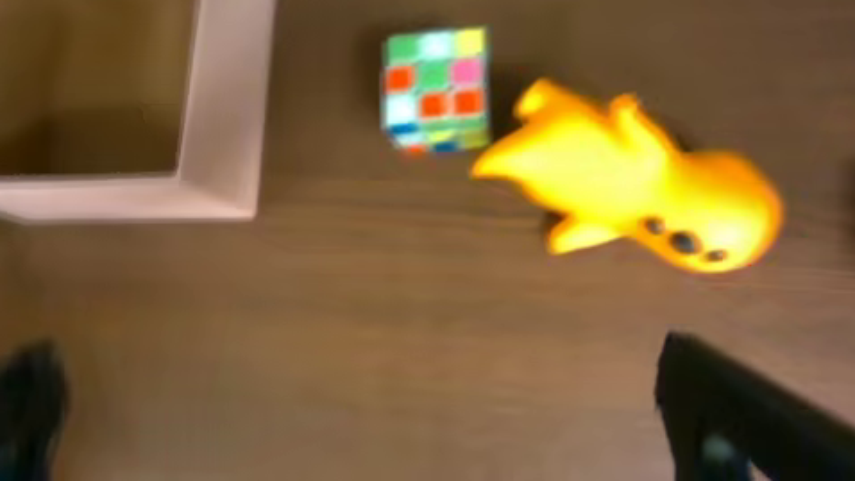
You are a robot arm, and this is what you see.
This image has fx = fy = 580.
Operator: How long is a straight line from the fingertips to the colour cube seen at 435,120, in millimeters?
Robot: around 249 mm
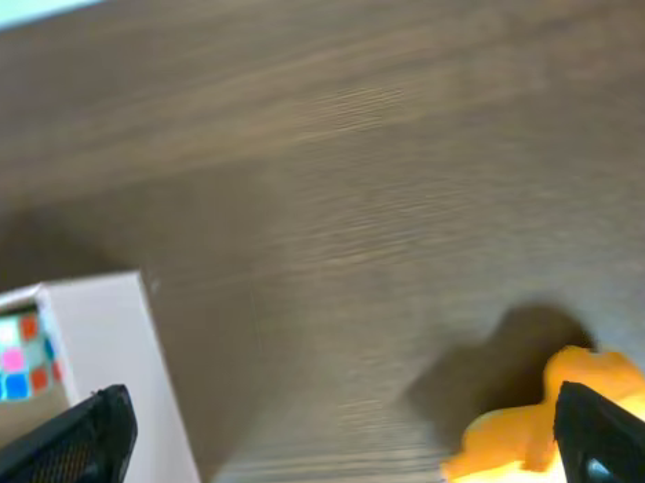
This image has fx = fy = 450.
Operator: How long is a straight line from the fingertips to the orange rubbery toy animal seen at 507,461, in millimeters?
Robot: around 224 mm
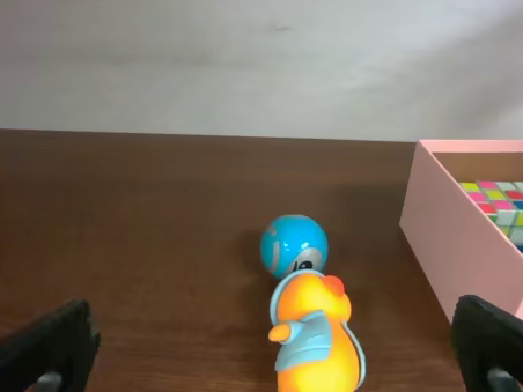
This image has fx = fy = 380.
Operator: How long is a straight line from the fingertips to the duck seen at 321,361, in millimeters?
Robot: around 147 mm
